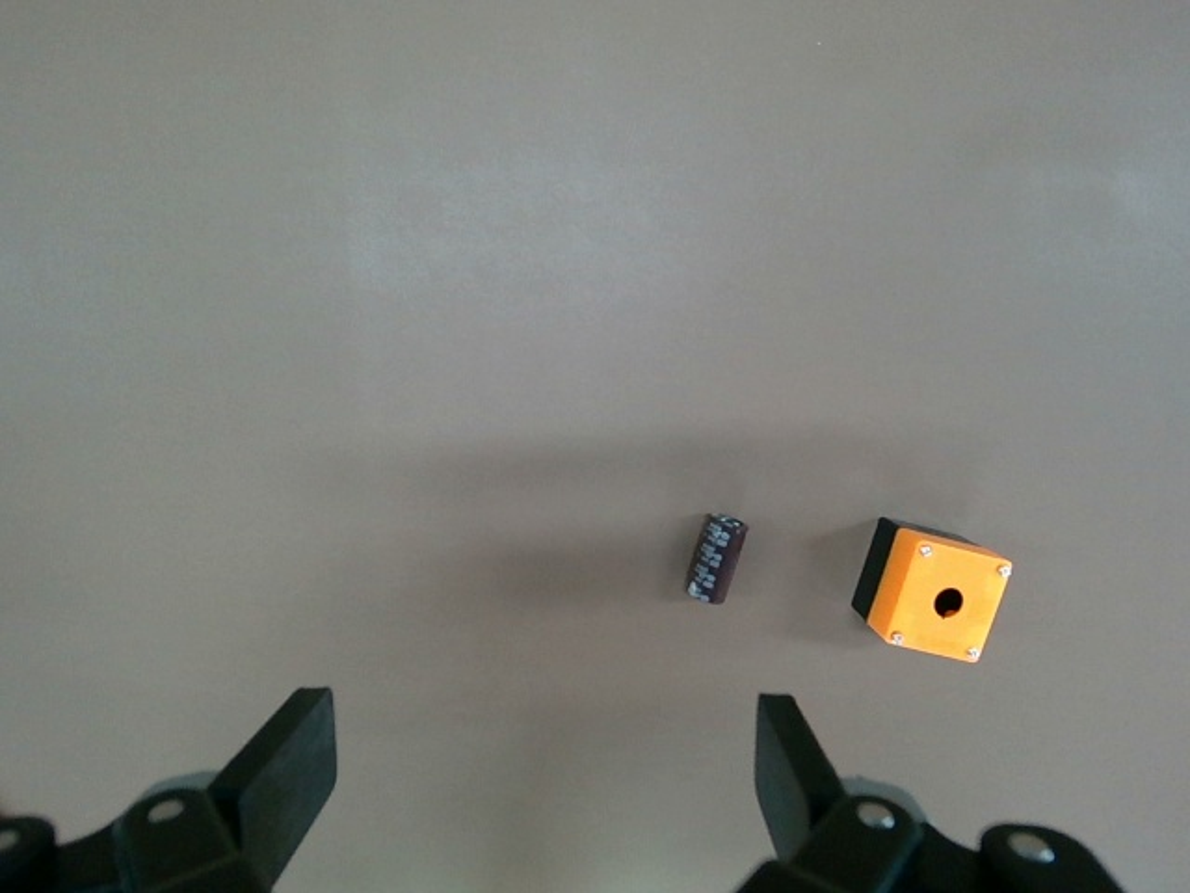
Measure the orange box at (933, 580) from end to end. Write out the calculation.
Physical size ~ 8.4 cm
Endpoints: (911, 649), (948, 536)
Apparent size = sqrt((948 - 911)**2 + (649 - 536)**2) = 119 px
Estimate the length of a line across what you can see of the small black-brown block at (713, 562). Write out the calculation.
Physical size ~ 6.7 cm
Endpoints: (701, 602), (728, 517)
Apparent size = sqrt((728 - 701)**2 + (602 - 517)**2) = 89 px
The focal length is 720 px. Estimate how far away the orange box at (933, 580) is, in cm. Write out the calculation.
Depth = focal length * physical size / apparent size = 720 * 8.4 / 119 = 50.8 cm
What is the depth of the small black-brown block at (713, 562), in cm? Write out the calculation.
Depth = focal length * physical size / apparent size = 720 * 6.7 / 89 = 54.2 cm
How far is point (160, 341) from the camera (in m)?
0.504
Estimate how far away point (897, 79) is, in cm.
49.8
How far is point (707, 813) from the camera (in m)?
0.593
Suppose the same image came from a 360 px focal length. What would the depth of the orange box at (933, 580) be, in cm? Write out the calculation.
Depth = focal length * physical size / apparent size = 360 * 8.4 / 119 = 25.4 cm
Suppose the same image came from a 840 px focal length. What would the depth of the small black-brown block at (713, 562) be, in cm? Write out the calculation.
Depth = focal length * physical size / apparent size = 840 * 6.7 / 89 = 63.2 cm
